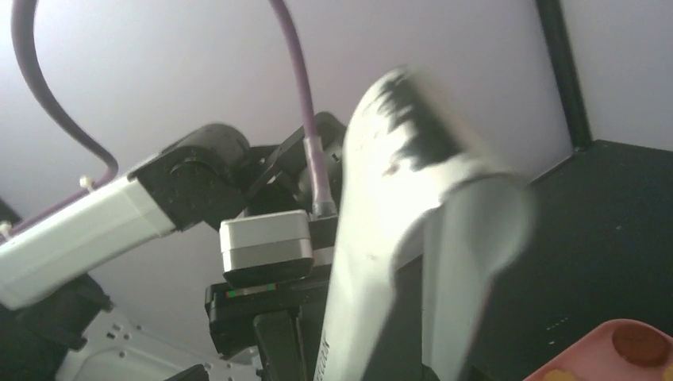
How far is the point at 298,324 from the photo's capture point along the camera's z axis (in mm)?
191

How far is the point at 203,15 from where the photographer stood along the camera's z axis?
53.2cm

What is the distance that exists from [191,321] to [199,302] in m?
0.049

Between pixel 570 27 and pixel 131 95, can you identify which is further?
pixel 570 27

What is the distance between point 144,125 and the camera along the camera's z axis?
556 millimetres

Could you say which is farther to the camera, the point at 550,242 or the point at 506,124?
the point at 506,124

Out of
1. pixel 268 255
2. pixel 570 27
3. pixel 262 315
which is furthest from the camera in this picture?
pixel 570 27

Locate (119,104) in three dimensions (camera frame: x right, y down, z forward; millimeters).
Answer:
(-339, -138, 541)

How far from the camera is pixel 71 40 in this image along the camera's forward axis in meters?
0.504

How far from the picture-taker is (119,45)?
519 mm

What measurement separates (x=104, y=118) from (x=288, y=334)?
1.730 ft

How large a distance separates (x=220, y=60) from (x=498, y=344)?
591 mm

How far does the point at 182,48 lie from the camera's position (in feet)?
1.765

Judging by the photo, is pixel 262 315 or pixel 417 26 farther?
pixel 417 26

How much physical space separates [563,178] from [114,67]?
2.700 ft

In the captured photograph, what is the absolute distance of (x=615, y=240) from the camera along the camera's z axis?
0.503 metres

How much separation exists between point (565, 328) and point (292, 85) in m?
0.536

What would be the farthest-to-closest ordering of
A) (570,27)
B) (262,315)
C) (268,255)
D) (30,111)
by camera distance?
(570,27) > (30,111) > (262,315) > (268,255)

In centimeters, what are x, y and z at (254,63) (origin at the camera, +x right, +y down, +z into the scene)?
(-13.0, -21.3, 56.8)

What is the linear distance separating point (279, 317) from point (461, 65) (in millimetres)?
621

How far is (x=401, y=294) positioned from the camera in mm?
631

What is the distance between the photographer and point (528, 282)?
0.516 m

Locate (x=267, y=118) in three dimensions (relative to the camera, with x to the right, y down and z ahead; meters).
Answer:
(-0.113, -0.126, 0.595)
